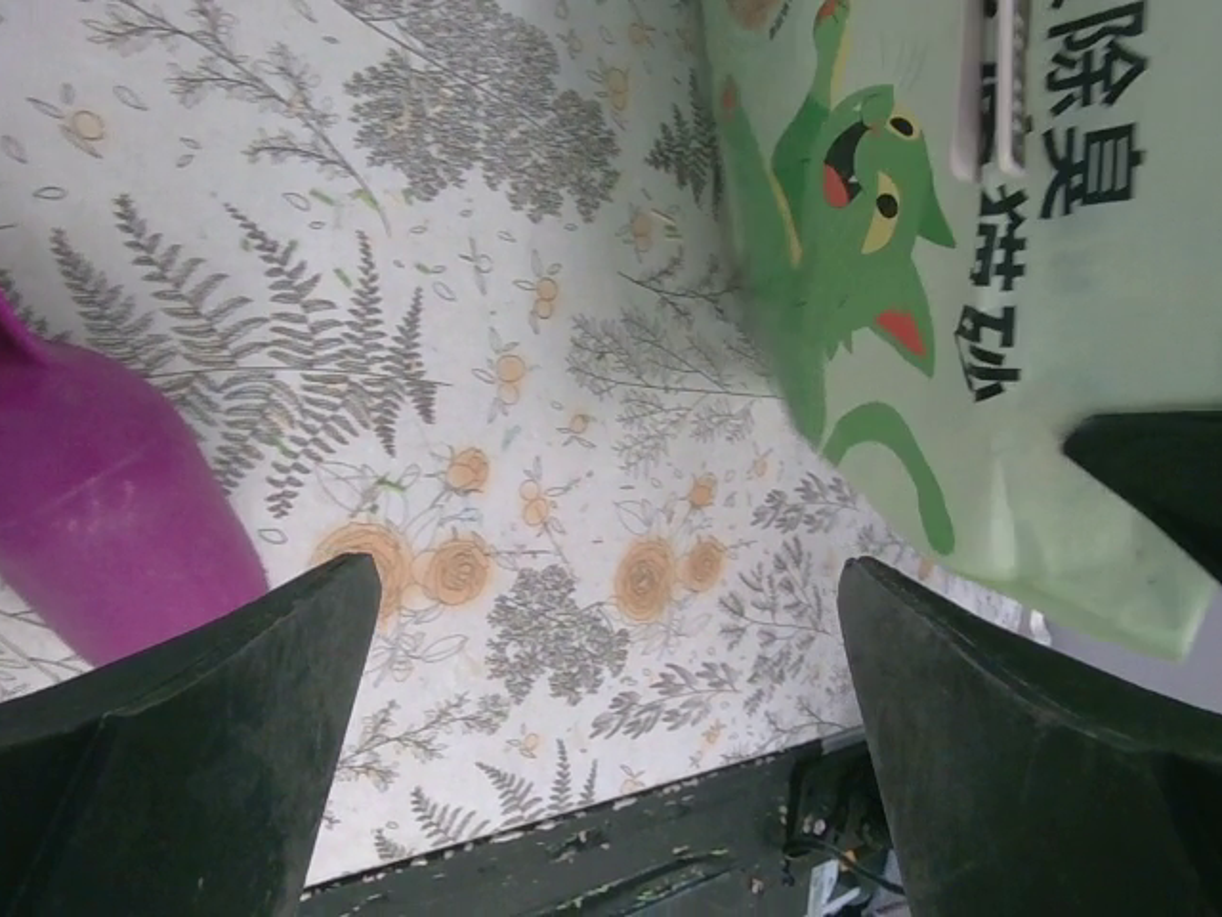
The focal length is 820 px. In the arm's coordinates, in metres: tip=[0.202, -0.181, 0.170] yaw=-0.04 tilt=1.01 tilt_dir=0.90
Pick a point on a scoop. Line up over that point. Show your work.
Scoop: at (75, 478)
Spot straight below the gripper: (270, 479)
Offset right in the image ≈ -0.061 m
Offset up in the image ≈ 0.010 m
Image right, in the arm's axes = (cos(yaw), sin(yaw)) = (cos(-0.04), sin(-0.04)) = (0.999, -0.040)
Image up, in the arm's axes = (-sin(yaw), cos(yaw)) = (0.040, 0.999)
Move = offset right · image right + offset up · image up = -0.061 · (0.999, -0.040) + 0.010 · (0.040, 0.999) = (-0.061, 0.012) m
Goal = tip + move = (0.202, -0.181) + (-0.061, 0.012) = (0.141, -0.169) m
Length of the move = √((-0.061)² + 0.012²) = 0.062 m
Lined up before the move (within 0.02 m)? 0.062 ≥ 0.02, so no
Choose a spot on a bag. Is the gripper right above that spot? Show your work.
Bag: at (1106, 287)
Spot straight below the gripper: (270, 479)
Offset right in the image ≈ 0.134 m
Offset up in the image ≈ 0.057 m
Image right, in the arm's axes = (cos(yaw), sin(yaw)) = (cos(-0.04), sin(-0.04)) = (0.999, -0.040)
Image up, in the arm's axes = (-sin(yaw), cos(yaw)) = (0.040, 0.999)
Move = offset right · image right + offset up · image up = 0.134 · (0.999, -0.040) + 0.057 · (0.040, 0.999) = (0.136, 0.052) m
Goal = tip + move = (0.202, -0.181) + (0.136, 0.052) = (0.338, -0.129) m
Length of the move = √(0.136² + 0.052²) = 0.146 m
Lined up (within 0.02 m)? 0.146 ≥ 0.02, so no
